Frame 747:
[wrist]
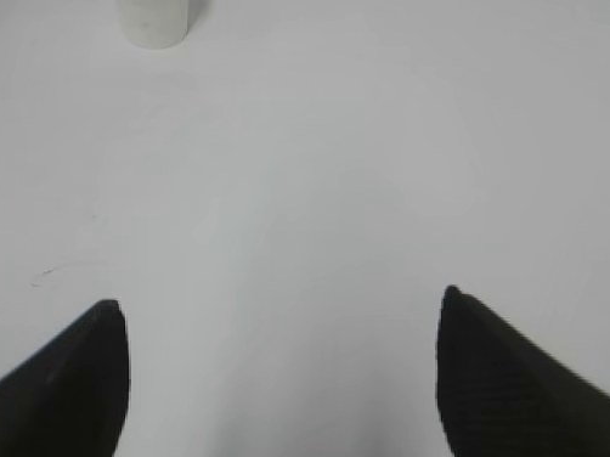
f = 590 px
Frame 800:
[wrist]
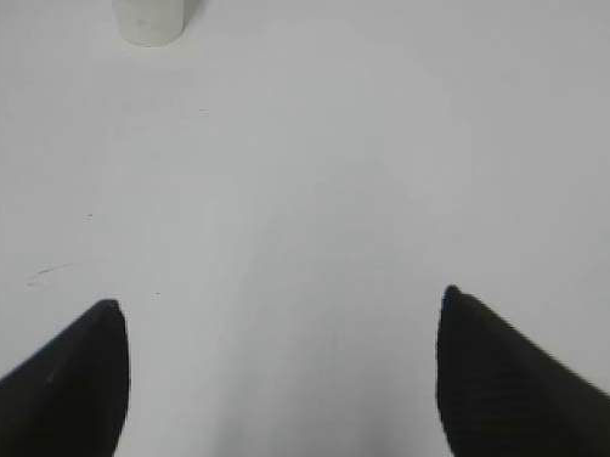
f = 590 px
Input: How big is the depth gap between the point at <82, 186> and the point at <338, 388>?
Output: ~6.0 cm
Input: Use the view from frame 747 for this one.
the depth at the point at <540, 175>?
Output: ~45.2 cm
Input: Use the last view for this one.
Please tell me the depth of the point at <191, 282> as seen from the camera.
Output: ~36.6 cm
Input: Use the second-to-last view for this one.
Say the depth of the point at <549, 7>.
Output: ~58.4 cm
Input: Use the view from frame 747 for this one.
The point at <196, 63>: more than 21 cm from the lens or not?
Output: Yep
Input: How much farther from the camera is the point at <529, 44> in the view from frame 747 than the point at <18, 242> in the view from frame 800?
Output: 17.8 cm
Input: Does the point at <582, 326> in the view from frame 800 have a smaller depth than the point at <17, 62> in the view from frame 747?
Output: Yep
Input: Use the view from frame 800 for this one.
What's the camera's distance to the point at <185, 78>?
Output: ~46.9 cm
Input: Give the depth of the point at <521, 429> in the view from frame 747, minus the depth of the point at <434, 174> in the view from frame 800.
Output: -35.1 cm
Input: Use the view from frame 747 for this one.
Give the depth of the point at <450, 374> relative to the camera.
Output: ~11.4 cm
